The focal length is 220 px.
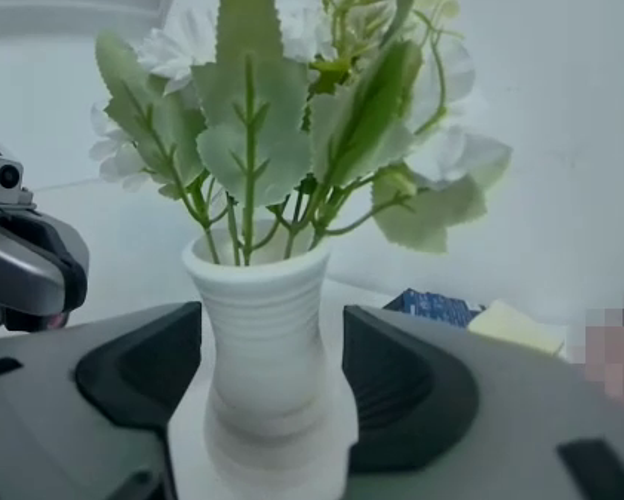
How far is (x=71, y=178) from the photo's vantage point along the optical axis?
0.370 m

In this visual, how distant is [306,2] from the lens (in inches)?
15.85

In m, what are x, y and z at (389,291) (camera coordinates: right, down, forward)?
(0.147, 0.081, 0.439)

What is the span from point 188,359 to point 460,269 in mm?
398

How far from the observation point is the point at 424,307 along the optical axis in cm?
31.5

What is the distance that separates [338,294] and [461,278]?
8.35 inches

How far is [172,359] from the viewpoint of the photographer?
73mm

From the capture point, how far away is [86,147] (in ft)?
1.213

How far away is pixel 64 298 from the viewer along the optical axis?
65mm

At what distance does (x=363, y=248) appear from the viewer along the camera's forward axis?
0.451 meters

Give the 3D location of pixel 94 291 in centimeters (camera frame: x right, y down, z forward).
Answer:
(-40.0, 10.3, 30.8)

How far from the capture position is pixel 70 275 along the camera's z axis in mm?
68

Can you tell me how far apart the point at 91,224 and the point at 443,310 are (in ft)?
2.625

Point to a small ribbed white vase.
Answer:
[264,336]
